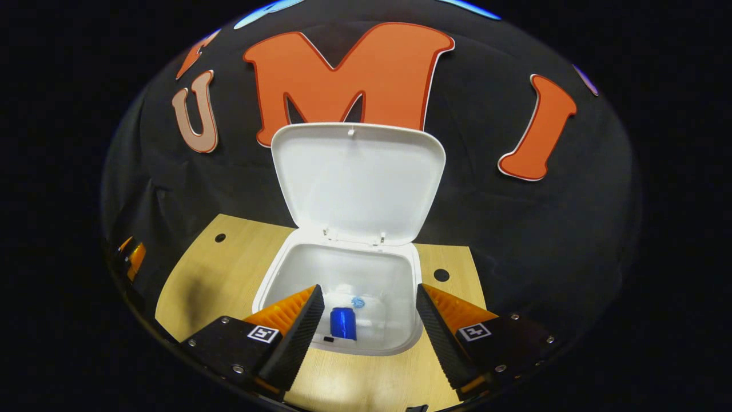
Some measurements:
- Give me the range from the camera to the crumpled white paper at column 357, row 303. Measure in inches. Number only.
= 15.3
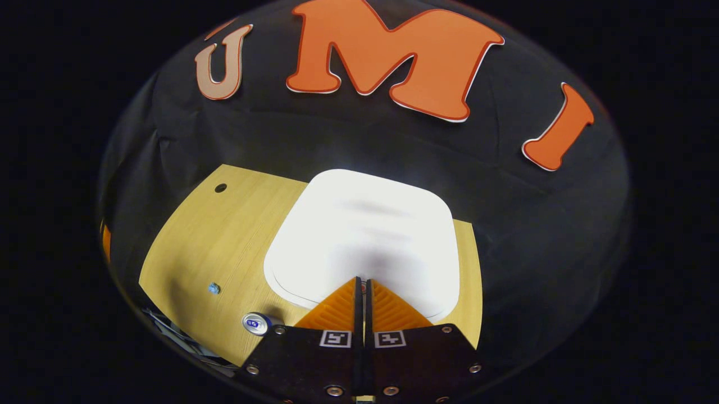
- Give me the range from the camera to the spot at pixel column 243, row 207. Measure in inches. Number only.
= 20.0
